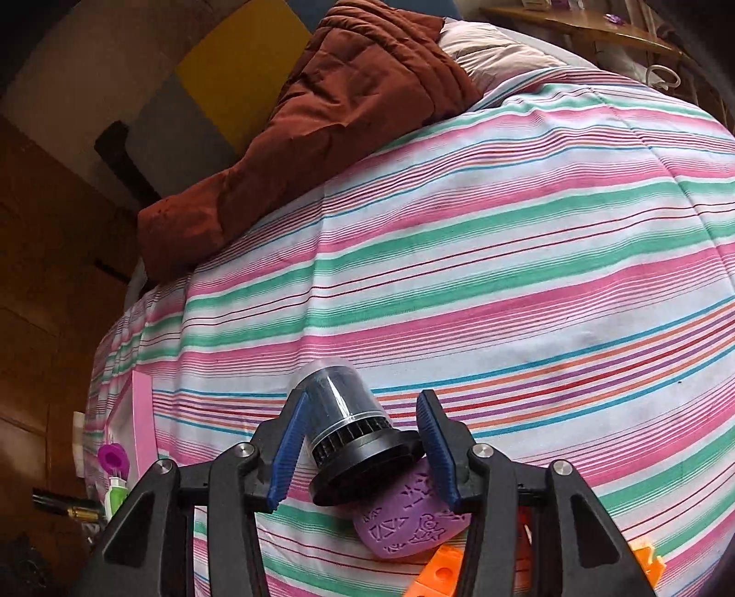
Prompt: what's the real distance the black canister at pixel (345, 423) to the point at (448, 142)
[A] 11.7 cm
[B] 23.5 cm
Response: B

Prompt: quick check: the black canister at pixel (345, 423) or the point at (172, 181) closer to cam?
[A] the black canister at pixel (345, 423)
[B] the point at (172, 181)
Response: A

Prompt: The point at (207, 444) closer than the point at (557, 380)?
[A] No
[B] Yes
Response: A

